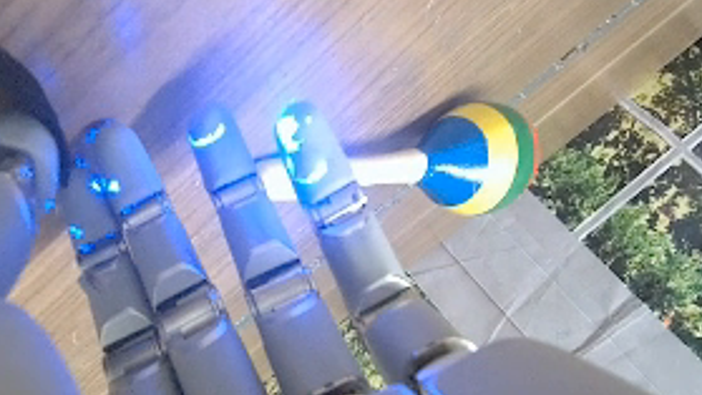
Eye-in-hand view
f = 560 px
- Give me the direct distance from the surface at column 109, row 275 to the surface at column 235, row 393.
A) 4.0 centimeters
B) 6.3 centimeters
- A
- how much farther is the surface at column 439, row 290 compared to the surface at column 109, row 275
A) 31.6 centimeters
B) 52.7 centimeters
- B
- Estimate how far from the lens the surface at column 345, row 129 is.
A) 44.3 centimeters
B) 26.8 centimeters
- B
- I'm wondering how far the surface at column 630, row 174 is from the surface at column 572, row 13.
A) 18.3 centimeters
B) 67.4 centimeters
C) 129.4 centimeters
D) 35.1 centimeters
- D
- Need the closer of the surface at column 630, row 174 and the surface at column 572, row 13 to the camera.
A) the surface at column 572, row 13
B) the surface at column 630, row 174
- A
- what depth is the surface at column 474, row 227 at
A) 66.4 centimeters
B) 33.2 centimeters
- A
